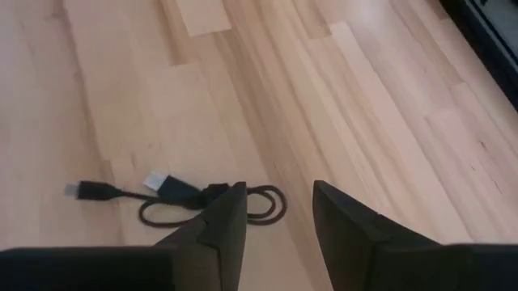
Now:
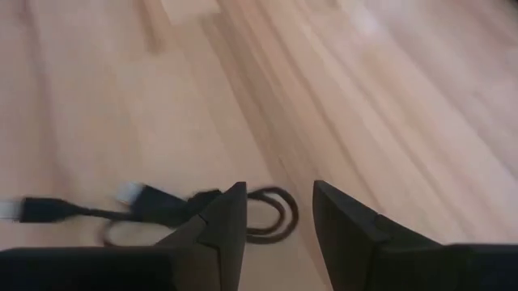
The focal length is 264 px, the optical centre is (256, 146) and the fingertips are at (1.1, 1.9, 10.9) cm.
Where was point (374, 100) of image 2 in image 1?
[348, 117]
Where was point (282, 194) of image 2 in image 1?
[275, 190]
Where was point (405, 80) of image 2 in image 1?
[374, 102]
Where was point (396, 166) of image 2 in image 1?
[360, 173]
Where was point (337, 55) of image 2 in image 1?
[322, 74]
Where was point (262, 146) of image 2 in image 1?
[260, 149]
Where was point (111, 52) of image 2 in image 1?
[138, 58]
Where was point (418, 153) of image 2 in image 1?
[377, 163]
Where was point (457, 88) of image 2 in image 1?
[412, 112]
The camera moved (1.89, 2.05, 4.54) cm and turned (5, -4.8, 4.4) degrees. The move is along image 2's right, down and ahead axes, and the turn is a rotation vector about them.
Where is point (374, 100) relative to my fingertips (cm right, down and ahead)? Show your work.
Same point in image 1: (348, 117)
Lens distortion: small
With the camera's turn undone = (348, 117) rotated by (-5, 4.8, -4.4) degrees = (371, 132)
Parallax in y = 132 - 100 = 32 px
Pixels from centre = 132 - 146 = -14 px
Depth = (focal length * move down - pixels from centre * move ahead) / parallax = (264 * 2.05 - (-14) * 4.54) / 32 = (541.2 - (-63.56)) / 32 = 604.76 / 32 = 18.9 cm
Right of the camera = (x - centre x) * depth / focal length = (374 - 256) * 18.9 / 264 = 8.4 cm
Down from the camera = (y - centre y) * depth / focal length = (100 - 146) * 18.9 / 264 = -3.3 cm
Offset = (right, down, depth) - fingertips = (8.4, -3.3, 18.9) - (1.1, 1.9, 10.9) = (7.3, -5.2, 8.0) cm
Between the fingers? no
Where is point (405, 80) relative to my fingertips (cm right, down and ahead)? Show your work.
Same point in image 1: (374, 102)
Lens distortion: small
With the camera's turn undone = (374, 102) rotated by (-5, 4.8, -4.4) degrees = (397, 114)
Parallax in y = 114 - 80 = 34 px
Pixels from centre = 114 - 146 = -32 px
Depth = (focal length * move down - pixels from centre * move ahead) / parallax = (264 * 2.05 - (-32) * 4.54) / 34 = (541.2 - (-145.28)) / 34 = 686.48 / 34 = 20.2 cm
Right of the camera ≈ 11.5 cm
Down from the camera ≈ -5.2 cm
Offset = (right, down, depth) - fingertips = (11.5, -5.2, 20.2) - (1.1, 1.9, 10.9) = (10.4, -7.1, 9.3) cm
Between the fingers? no
